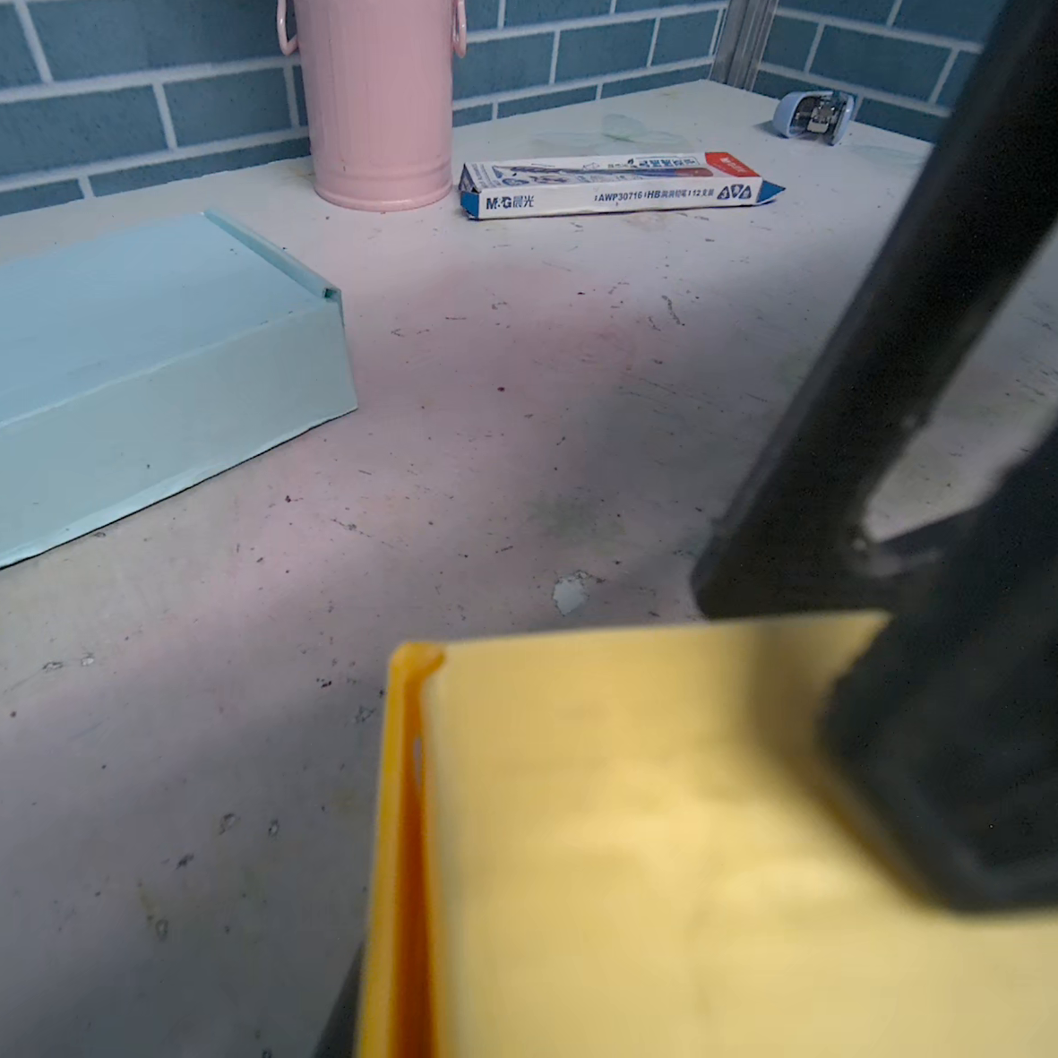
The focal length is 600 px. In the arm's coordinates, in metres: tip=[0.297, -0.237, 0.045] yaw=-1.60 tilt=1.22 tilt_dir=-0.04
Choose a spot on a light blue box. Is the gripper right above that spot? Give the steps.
Light blue box: at (17, 399)
Spot straight below the gripper: (434, 981)
Error right in the picture ≈ -0.125 m
Error up in the picture ≈ 0.131 m
Picture right, in the arm's axes = (cos(yaw), sin(yaw)) = (cos(-1.60), sin(-1.60)) = (-0.029, -1.000)
Picture up, in the arm's axes = (-sin(yaw), cos(yaw)) = (1.000, -0.029)
Move = error right × picture right + error up × picture up = -0.125 × (-0.029, -1.000) + 0.131 × (1.000, -0.029) = (0.135, 0.121) m
New position = tip + move = (0.297, -0.237) + (0.135, 0.121) = (0.432, -0.116) m
Distance to move = √(0.135² + 0.121²) = 0.181 m
Lined up (within 0.02 m)? 0.181 ≥ 0.02, so no
